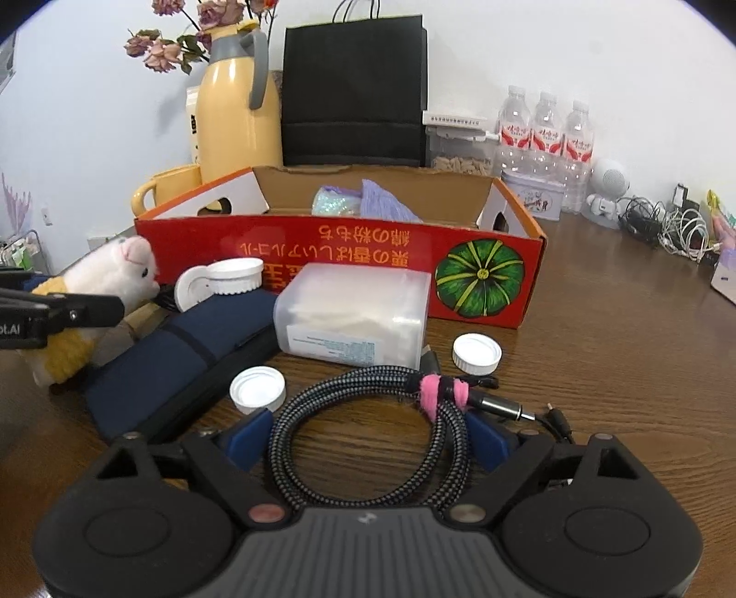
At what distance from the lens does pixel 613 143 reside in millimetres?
464

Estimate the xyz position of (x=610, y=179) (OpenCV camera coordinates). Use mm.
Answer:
(437, -276, 461)

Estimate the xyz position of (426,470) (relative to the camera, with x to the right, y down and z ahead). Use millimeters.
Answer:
(22, 53, 122)

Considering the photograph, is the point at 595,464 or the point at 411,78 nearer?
the point at 595,464

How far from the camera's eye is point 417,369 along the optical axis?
178 mm

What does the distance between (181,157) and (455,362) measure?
2.854 ft

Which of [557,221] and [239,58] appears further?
[557,221]

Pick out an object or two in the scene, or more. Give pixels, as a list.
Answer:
- coiled cable [368, 414]

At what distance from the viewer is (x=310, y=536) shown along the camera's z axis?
0.161 feet

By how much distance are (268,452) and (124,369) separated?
0.099 meters

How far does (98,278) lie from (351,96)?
0.495 meters

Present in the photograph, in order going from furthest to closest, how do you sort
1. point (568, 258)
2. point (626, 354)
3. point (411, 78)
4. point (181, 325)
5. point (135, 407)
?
point (411, 78), point (568, 258), point (626, 354), point (181, 325), point (135, 407)

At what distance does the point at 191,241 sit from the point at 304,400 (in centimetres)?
16.8

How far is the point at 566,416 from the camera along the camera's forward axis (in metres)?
0.165

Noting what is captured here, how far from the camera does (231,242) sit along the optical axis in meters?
0.230

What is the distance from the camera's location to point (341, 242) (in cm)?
21.5

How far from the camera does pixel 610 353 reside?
20.9 centimetres

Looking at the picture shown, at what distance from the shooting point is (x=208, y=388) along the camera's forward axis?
0.161 metres
